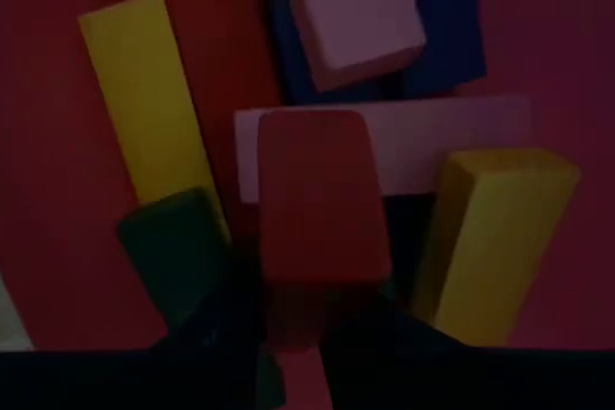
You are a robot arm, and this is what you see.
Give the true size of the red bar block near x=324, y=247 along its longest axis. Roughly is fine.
43 mm
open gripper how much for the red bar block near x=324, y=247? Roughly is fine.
21 mm
